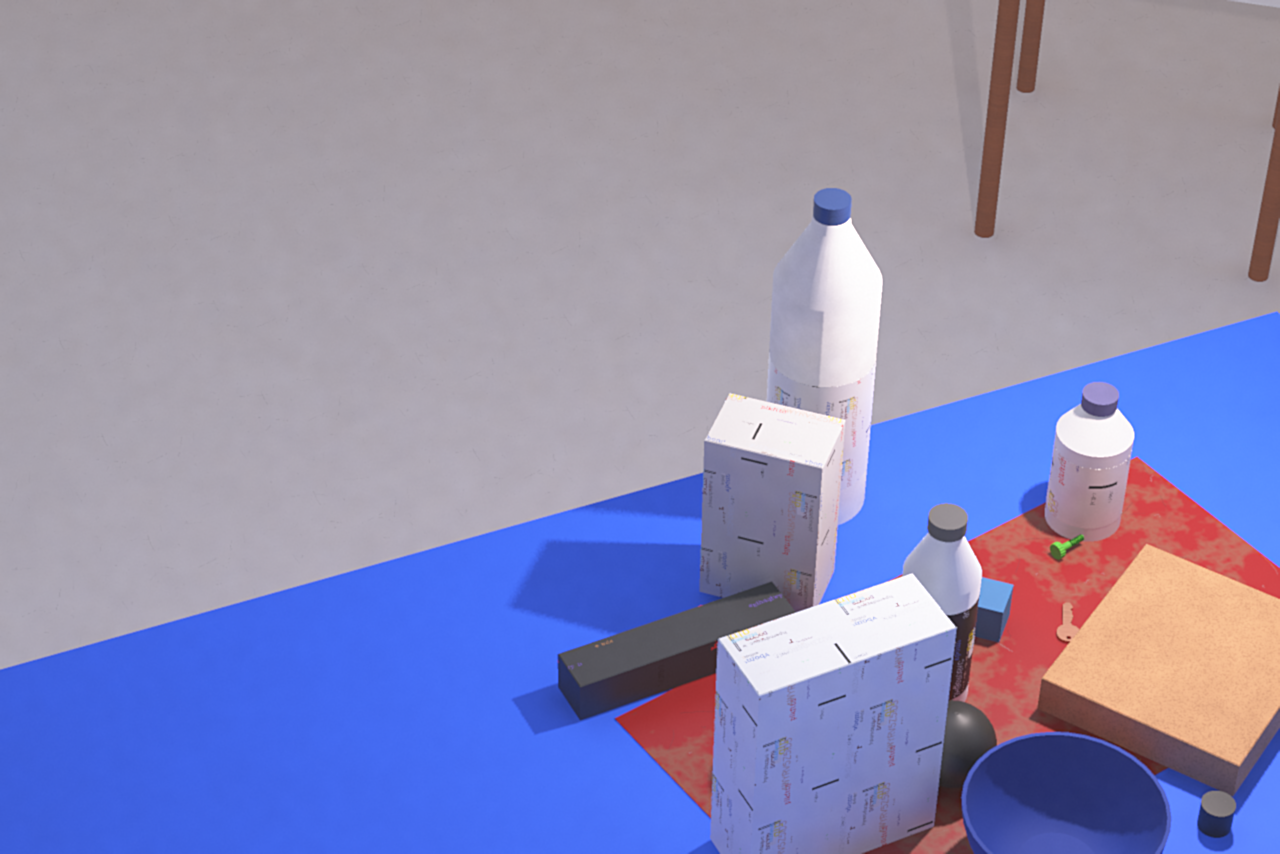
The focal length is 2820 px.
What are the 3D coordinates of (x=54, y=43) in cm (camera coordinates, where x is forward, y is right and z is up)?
(429.2, -89.2, 58.4)

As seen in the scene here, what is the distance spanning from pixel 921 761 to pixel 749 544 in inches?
10.93

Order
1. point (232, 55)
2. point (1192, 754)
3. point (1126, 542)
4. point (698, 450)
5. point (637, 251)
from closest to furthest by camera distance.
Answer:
point (1192, 754) → point (1126, 542) → point (698, 450) → point (637, 251) → point (232, 55)

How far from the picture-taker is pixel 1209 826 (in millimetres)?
2124

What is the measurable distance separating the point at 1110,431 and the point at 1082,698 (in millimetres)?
247

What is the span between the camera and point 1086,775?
2.129m

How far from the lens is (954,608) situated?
84.60 inches

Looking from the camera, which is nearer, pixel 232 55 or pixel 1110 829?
pixel 1110 829

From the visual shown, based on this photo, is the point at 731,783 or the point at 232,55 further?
the point at 232,55

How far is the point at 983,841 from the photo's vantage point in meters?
2.095

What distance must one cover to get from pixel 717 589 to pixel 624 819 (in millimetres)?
256

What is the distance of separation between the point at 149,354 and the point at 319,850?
1705 mm

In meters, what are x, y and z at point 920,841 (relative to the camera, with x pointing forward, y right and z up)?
(2.122, 0.211, -0.312)

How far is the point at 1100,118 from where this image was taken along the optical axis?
4.165m

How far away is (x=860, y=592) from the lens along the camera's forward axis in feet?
6.642

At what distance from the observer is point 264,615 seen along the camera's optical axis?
2.304 meters

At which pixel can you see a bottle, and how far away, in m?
(1090, 466), 2.328 m

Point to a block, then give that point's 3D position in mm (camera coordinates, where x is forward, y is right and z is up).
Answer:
(993, 609), at (2268, 284, -147)

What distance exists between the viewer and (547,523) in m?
2.394
